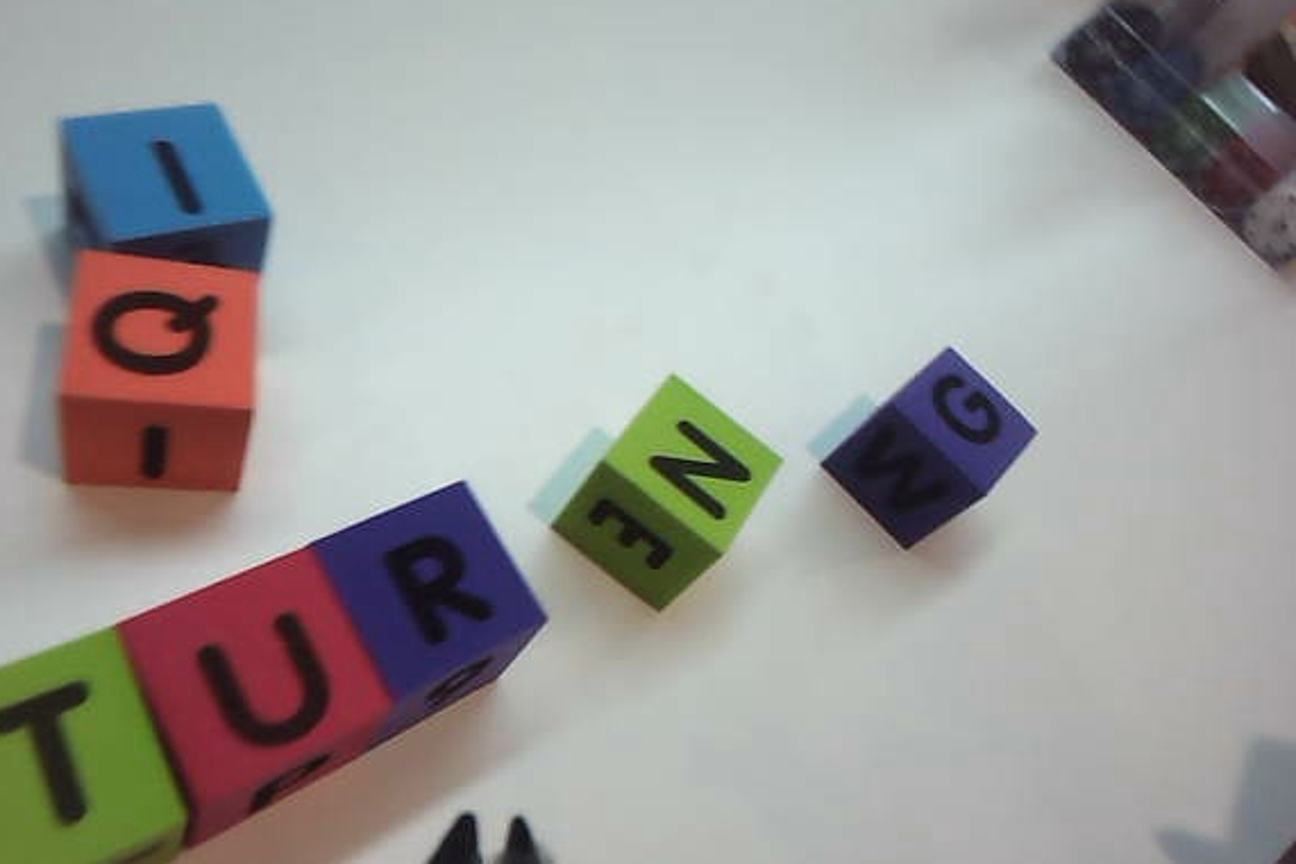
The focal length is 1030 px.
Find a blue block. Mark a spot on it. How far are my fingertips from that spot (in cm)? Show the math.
Where the fingertips would meet: pixel (488, 857), depth: about 9.5 cm
Blue block: pixel (157, 180), depth: about 32.5 cm
Ahead = object depth - fingertip depth = 32.5 - 9.5 = 23.0 cm
Right of the fingertips: about -12.6 cm
Down from the fingertips: about -12.1 cm
Straight-line distance = sqrt(ahead^2 + right^2 + down^2) = sqrt(23.0^2 + (-12.6)^2 + (-12.1)^2) = 28.9 cm
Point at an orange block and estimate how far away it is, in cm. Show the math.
Position in the image: (157, 373)
Edges: (150, 485), (166, 261)
Size in pixels = sqrt((166 - 150)^2 + (485 - 261)^2) = 225 px
Actual size: about 6.9 cm
Depth = focal length * actual size / size in pixels = 1030 * 6.9 / 225 = 31.6 cm
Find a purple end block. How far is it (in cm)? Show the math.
Position in the image: (436, 595)
Edges: (360, 635), (517, 568)
Size in pixels = sqrt((517 - 360)^2 + (635 - 568)^2) = 171 px
Actual size: about 4.9 cm
Depth = focal length * actual size / size in pixels = 1030 * 4.9 / 171 = 29.5 cm
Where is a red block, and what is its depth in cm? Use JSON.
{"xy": [264, 690], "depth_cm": 25.7}
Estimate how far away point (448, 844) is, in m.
0.088
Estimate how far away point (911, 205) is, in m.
0.558
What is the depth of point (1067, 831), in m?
0.384
